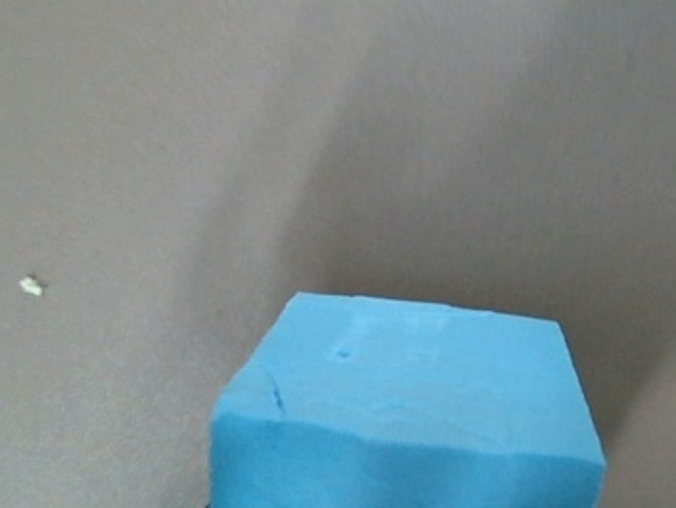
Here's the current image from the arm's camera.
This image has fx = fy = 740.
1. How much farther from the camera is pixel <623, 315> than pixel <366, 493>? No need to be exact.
around 0.07 m
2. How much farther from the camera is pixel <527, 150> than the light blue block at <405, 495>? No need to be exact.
around 0.06 m
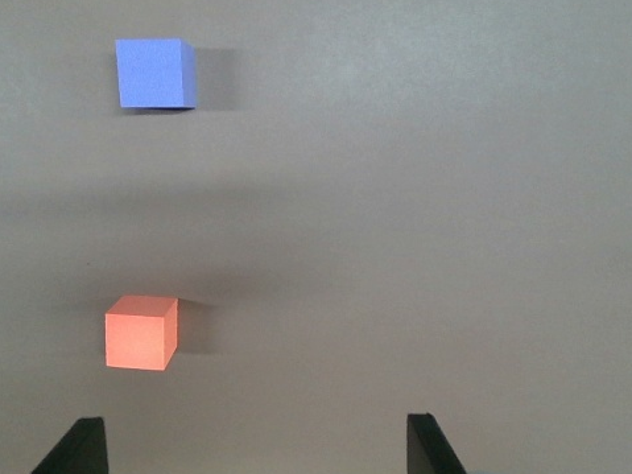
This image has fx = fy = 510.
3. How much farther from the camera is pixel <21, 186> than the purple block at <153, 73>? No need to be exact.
around 0.08 m
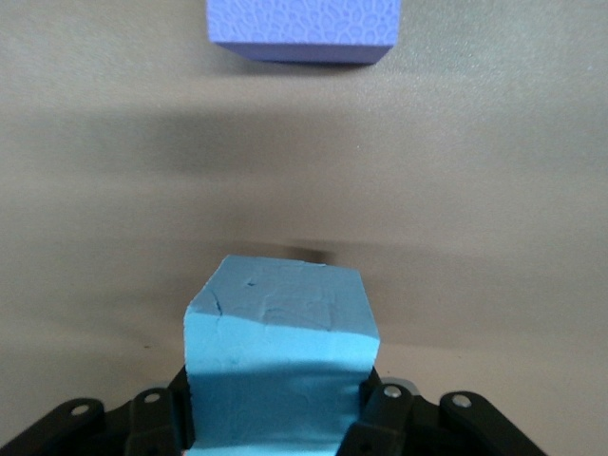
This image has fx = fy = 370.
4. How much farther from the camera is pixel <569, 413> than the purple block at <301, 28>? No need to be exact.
around 0.12 m
